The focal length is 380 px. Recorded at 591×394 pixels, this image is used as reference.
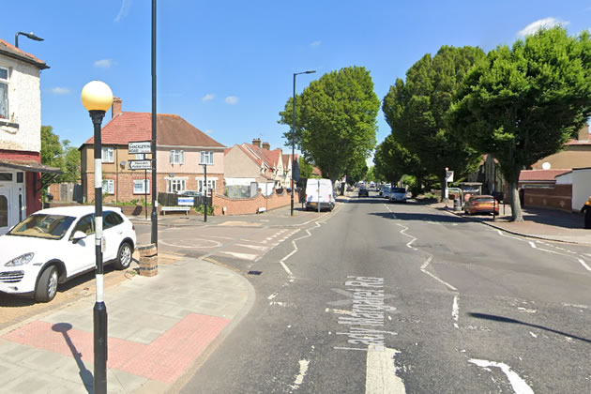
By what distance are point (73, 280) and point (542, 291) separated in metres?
10.1

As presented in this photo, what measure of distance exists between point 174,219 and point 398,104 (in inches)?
1114

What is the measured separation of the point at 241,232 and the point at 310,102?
102 feet

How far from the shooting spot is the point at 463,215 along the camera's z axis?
28.1 metres

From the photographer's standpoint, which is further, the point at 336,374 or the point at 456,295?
the point at 456,295

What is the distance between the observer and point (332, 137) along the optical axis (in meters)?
45.5

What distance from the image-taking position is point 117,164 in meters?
33.4

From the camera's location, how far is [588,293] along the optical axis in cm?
788

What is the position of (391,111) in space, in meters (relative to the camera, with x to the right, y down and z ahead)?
(10.97, -9.80, 43.12)

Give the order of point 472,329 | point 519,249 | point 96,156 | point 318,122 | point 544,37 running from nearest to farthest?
1. point 96,156
2. point 472,329
3. point 519,249
4. point 544,37
5. point 318,122

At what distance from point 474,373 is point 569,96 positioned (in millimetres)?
18818

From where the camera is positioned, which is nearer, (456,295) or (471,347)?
(471,347)

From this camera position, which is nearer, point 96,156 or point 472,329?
point 96,156

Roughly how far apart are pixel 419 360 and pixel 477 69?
20.8 m

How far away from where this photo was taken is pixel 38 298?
6.62 metres

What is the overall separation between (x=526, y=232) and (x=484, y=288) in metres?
11.9

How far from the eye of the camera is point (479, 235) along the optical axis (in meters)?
17.1

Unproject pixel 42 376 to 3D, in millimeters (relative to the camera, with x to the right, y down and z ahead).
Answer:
(-2849, 2024, 4258)

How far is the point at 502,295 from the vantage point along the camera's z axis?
768 cm

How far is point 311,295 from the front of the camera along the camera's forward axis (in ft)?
25.1

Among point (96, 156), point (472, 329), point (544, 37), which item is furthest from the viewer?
point (544, 37)

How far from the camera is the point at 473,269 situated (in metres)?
10.1

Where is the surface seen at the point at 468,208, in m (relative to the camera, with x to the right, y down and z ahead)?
(12.78, 0.87, 27.91)
